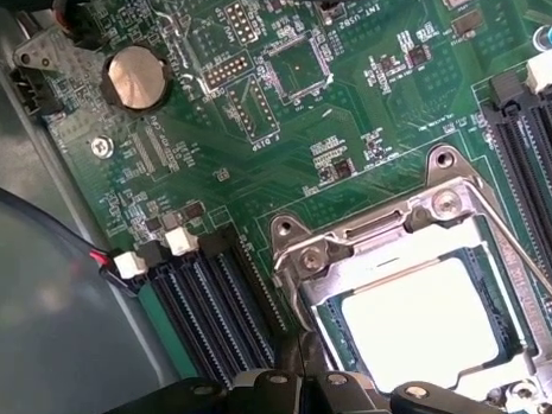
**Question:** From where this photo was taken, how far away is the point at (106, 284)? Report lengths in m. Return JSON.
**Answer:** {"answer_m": 0.166}

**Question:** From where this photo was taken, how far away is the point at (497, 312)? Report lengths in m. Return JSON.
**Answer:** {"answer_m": 0.152}

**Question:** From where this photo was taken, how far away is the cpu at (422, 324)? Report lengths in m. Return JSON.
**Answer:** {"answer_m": 0.155}

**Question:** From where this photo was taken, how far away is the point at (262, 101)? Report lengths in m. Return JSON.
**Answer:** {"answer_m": 0.156}

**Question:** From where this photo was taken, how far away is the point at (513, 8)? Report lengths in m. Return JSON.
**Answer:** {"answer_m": 0.141}

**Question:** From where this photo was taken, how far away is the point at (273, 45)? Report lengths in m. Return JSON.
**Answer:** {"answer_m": 0.152}

